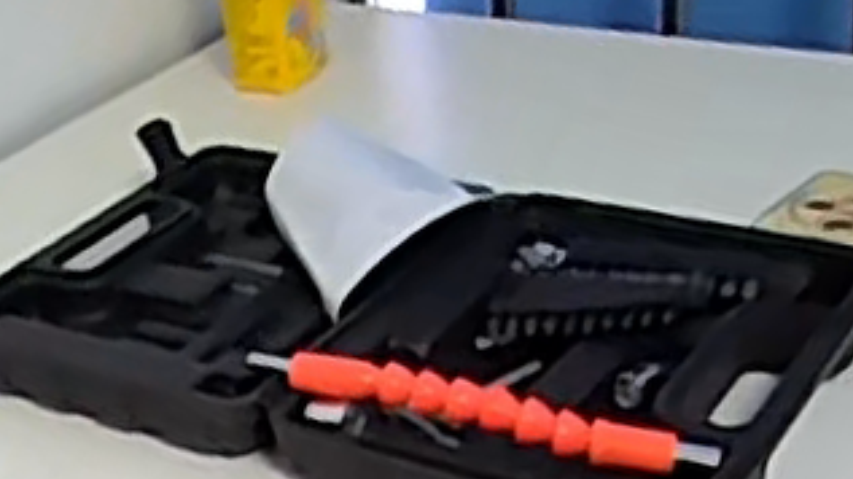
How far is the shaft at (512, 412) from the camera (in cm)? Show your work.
Endpoints: (247, 356), (719, 465)
True size ~ 16.8 cm
Size in the image = sqrt((719 - 247)**2 + (465 - 356)**2) = 484 px
Focal length ~ 1650 px
Distance from the camera = focal length * true size / size in the image = 1650 * 16.8 / 484 = 57.3 cm
